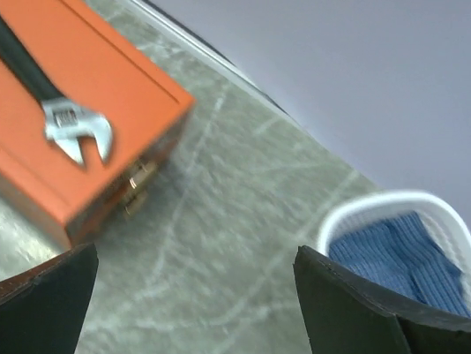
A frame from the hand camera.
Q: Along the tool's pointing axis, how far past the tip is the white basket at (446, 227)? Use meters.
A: Looking down the gripper's axis, the fingertips are behind the white basket at (446, 227) by 0.195 m.
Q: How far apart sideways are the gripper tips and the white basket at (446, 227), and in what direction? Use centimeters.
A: The side offset from the fingertips to the white basket at (446, 227) works out to 32.3 cm right.
